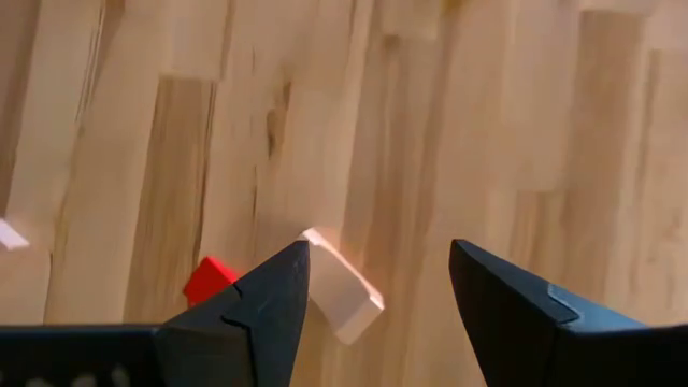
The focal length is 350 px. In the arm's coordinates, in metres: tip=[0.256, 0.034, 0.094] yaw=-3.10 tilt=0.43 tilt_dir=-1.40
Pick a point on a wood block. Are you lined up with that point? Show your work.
Wood block: pixel (349, 301)
Going straight down, the gripper lands at: (378, 236)
Error right in the picture ~ -0.017 m
Error up in the picture ~ -0.037 m
Picture right, in the arm's axes = (cos(yaw), sin(yaw)) = (cos(-3.10), sin(-3.10)) = (-0.999, -0.042)
Picture up, in the arm's axes = (-sin(yaw), cos(yaw)) = (0.042, -0.999)
Move = error right * picture right + error up * picture up = -0.017 * (-0.999, -0.042) + (-0.037) * (0.042, -0.999) = (0.015, 0.038) m
Target = tip + move = (0.256, 0.034) + (0.015, 0.038) = (0.271, 0.072) m
Length of the move = sqrt(0.015**2 + 0.038**2) = 0.041 m
Lined up (within 0.02 m)? 0.041 >= 0.02, so no
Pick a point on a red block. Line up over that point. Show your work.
Red block: pixel (213, 275)
Going straight down, the gripper lands at: (378, 236)
Error right in the picture ~ -0.102 m
Error up in the picture ~ -0.024 m
Picture right, in the arm's axes = (cos(yaw), sin(yaw)) = (cos(-3.10), sin(-3.10)) = (-0.999, -0.042)
Picture up, in the arm's axes = (-sin(yaw), cos(yaw)) = (0.042, -0.999)
Move = error right * picture right + error up * picture up = -0.102 * (-0.999, -0.042) + (-0.024) * (0.042, -0.999) = (0.101, 0.028) m
Target = tip + move = (0.256, 0.034) + (0.101, 0.028) = (0.357, 0.062) m
Length of the move = sqrt(0.101**2 + 0.028**2) = 0.105 m
Already lined up (within 0.02 m)? 0.105 >= 0.02, so no
